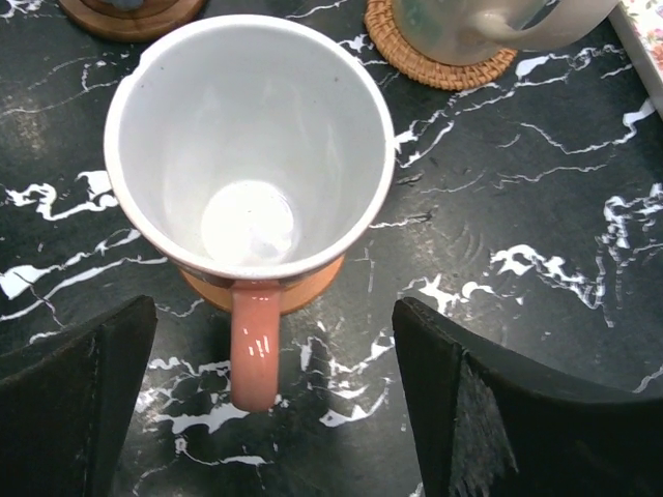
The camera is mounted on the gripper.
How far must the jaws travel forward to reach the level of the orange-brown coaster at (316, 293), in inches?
1.8 in
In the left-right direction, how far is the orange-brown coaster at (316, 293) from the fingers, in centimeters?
right by 1.9 cm
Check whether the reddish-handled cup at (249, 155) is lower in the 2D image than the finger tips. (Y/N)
N
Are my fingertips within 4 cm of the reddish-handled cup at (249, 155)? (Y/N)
N
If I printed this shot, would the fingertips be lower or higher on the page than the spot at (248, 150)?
lower
